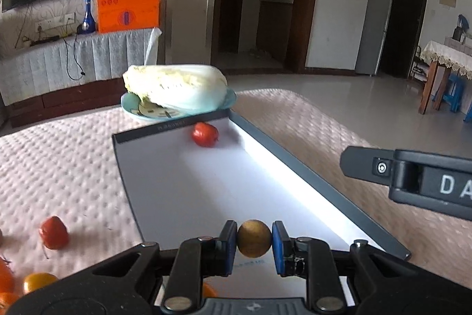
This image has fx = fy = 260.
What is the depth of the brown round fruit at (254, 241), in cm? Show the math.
Actual size: about 2.1 cm
Edge pixels: (254, 219), (254, 258)
Size in the image = 258 - 219 = 39 px
Depth = focal length * actual size / size in the image = 260 * 2.1 / 39 = 14.0 cm
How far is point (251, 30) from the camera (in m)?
3.196
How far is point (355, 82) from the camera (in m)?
2.773
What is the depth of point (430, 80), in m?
1.922
